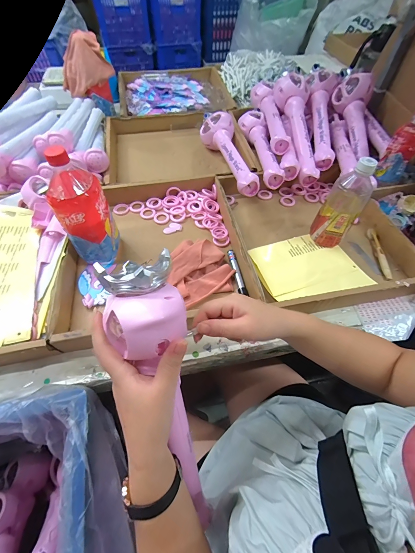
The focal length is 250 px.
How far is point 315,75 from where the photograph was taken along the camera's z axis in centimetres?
70.1

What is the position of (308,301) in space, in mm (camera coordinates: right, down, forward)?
(171, 42, 423)

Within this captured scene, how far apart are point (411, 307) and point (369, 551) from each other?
44.5 centimetres

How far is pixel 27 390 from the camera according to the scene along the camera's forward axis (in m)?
0.381

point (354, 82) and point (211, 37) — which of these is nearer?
point (354, 82)

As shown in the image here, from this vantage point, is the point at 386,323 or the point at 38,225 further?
the point at 38,225

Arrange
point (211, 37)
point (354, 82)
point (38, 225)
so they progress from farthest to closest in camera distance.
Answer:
point (211, 37) > point (354, 82) > point (38, 225)

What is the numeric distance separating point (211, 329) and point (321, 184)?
574mm

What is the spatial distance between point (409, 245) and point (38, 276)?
0.735 metres

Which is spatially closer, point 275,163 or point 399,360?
point 399,360

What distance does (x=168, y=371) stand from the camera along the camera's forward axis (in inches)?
9.35

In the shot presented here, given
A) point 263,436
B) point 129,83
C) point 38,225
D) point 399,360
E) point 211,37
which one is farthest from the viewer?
point 211,37

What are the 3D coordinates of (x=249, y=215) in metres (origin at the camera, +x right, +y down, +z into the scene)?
(0.103, -0.149, 0.610)

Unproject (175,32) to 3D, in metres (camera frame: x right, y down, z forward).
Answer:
(-0.219, -1.656, 1.692)

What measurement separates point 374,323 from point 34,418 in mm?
574

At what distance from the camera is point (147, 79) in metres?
0.937

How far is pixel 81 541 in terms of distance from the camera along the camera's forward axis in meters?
0.282

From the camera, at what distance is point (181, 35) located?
171.4 cm

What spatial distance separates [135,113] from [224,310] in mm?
858

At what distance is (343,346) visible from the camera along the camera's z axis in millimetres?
325

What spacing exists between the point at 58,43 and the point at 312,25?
4.718ft

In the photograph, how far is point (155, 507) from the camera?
0.229 metres

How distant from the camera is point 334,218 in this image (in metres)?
0.493
